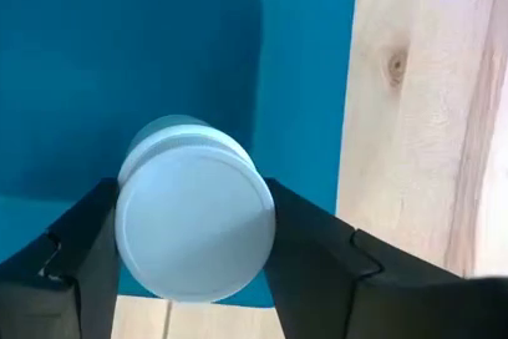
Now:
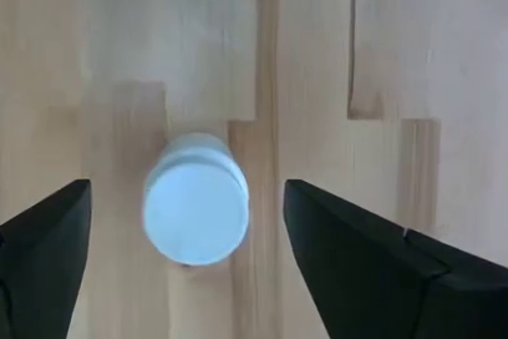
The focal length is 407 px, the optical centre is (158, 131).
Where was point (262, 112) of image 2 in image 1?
out of view
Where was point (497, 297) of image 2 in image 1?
on the gripper
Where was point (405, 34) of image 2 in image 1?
out of view
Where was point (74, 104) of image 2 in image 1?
out of view
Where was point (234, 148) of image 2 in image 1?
out of view
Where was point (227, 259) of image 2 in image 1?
out of view
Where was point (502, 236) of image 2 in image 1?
out of view
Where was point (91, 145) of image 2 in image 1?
out of view
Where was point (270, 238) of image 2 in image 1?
out of view
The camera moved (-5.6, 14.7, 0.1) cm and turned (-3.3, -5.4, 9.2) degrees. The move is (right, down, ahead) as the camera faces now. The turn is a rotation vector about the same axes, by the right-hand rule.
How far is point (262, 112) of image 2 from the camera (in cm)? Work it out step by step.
Same point in image 1: out of view, so can't triangulate
Depth ≈ 19.8 cm
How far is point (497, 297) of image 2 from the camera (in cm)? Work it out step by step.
Same point in image 1: it moves with the camera, so can't triangulate
Depth ≈ 4.9 cm
